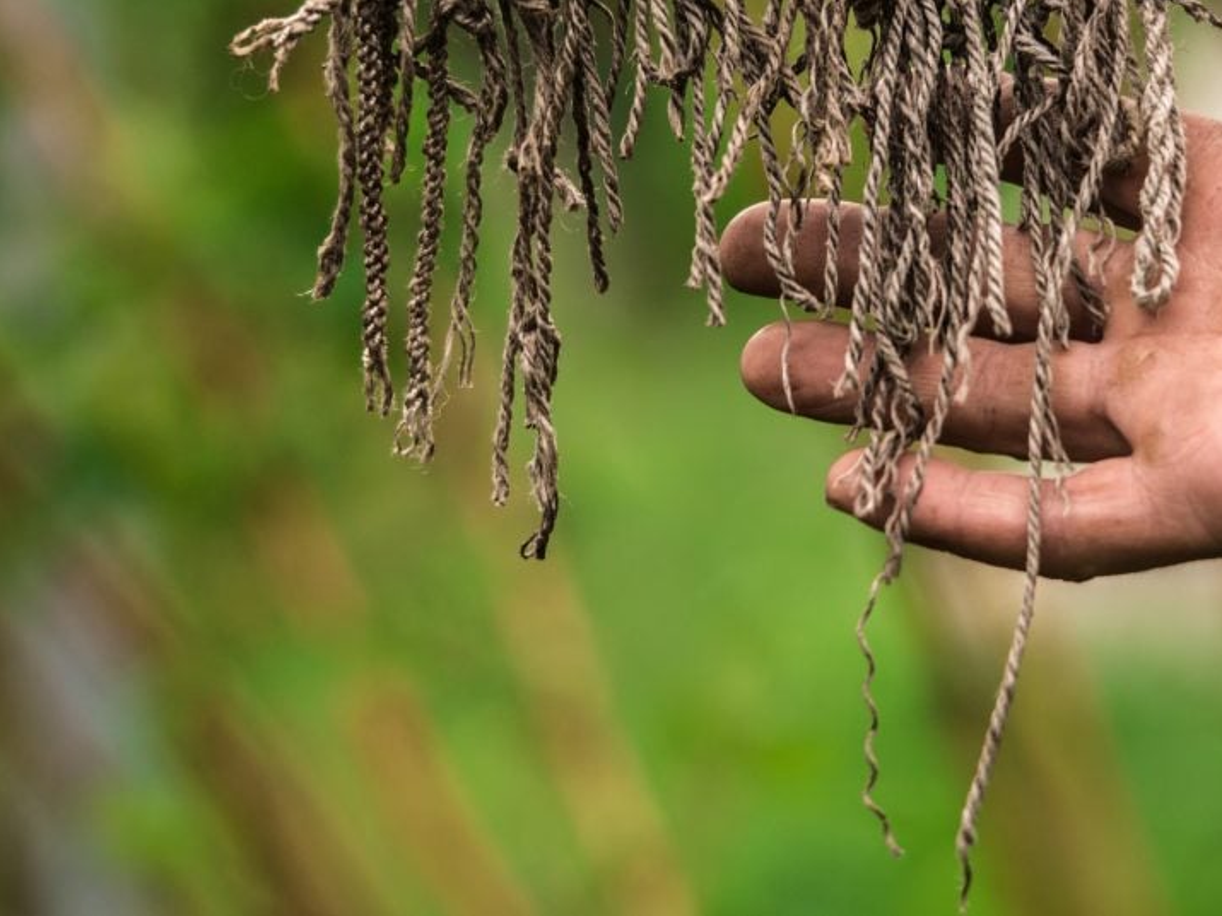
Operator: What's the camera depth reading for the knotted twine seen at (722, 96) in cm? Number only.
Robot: 45.4
